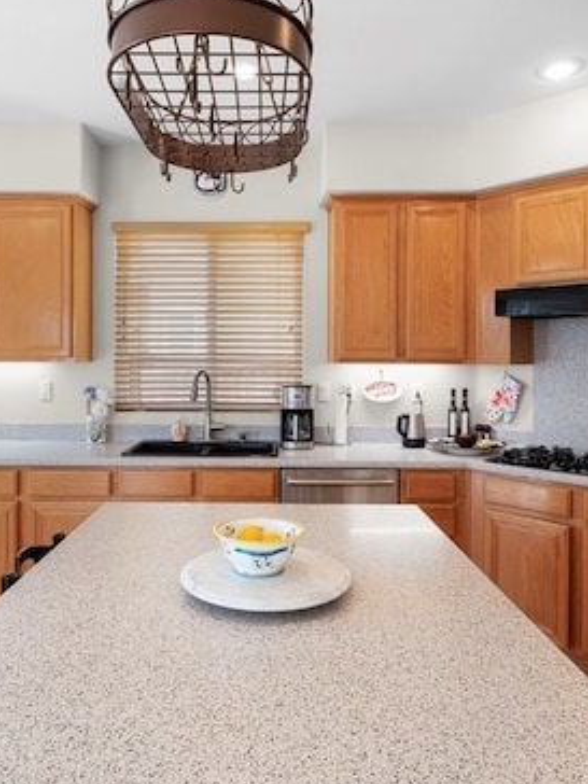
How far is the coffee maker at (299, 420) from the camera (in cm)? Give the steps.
Edge pixels: (297, 382), (297, 449)
Real span ≈ 38.3 cm
Span in the image = 449 − 382 = 67 px
Focal length ≈ 600 px
Distance from the camera = focal length × real span ÷ span in the image = 600 × 38.3 ÷ 67 = 343.0 cm
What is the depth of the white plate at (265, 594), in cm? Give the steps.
Edge pixels: (179, 581), (351, 579)
Real span ≈ 34.8 cm
Span in the image = √((351 − 179)² + (581 − 579)²) = 172 px
Distance from the camera = focal length × real span ÷ span in the image = 600 × 34.8 ÷ 172 = 121.4 cm
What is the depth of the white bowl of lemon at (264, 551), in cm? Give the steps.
Edge pixels: (214, 533), (301, 533)
Real span ≈ 17.9 cm
Span in the image = 301 − 214 = 87 px
Distance from the camera = focal length × real span ÷ span in the image = 600 × 17.9 ÷ 87 = 123.4 cm
